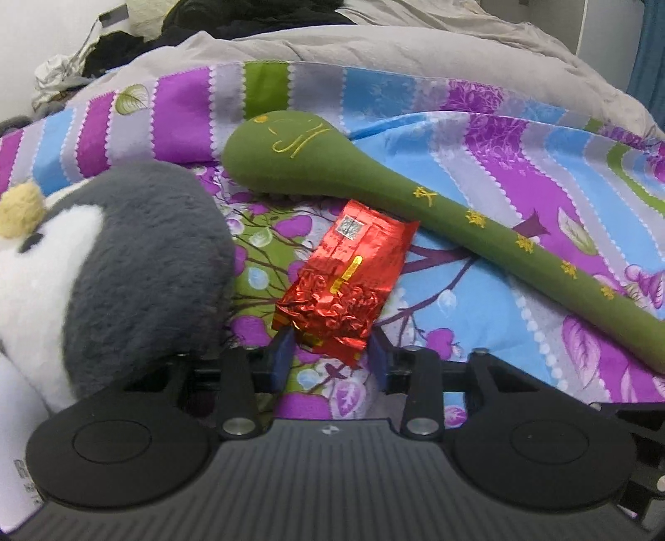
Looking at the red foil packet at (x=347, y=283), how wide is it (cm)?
That'd be about 4.7 cm.
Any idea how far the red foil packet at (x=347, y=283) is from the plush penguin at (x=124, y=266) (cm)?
10.5 cm or so.
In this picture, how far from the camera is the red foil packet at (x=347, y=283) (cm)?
Close to 15.9 cm.
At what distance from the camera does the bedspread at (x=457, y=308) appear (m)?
The depth is 0.179 m.
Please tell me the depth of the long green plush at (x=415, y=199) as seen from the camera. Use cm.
It's roughly 20.3 cm from the lens.
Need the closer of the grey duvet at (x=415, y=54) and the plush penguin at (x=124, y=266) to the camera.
Going with the plush penguin.
